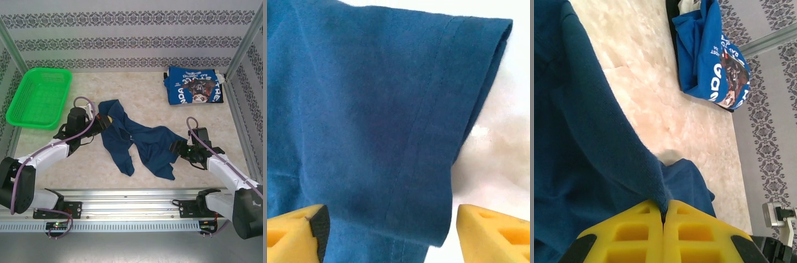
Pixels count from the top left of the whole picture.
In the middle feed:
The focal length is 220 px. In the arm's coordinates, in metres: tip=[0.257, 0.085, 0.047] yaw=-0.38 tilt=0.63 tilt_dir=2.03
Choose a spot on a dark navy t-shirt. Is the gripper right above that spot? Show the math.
Dark navy t-shirt: pixel (353, 98)
Where the gripper would land: (405, 205)
Offset right in the image ≈ -0.030 m
Offset up in the image ≈ 0.053 m
Image right, in the arm's axes = (cos(yaw), sin(yaw)) = (cos(-0.38), sin(-0.38)) = (0.929, -0.371)
Image up, in the arm's axes = (-sin(yaw), cos(yaw)) = (0.371, 0.929)
Move = offset right × image right + offset up × image up = -0.030 × (0.929, -0.371) + 0.053 × (0.371, 0.929) = (-0.008, 0.060) m
Goal = tip + move = (0.257, 0.085) + (-0.008, 0.060) = (0.249, 0.145) m
Length of the move = √((-0.008)² + 0.060²) = 0.061 m
Lined up (within 0.02 m)? 0.061 ≥ 0.02, so no
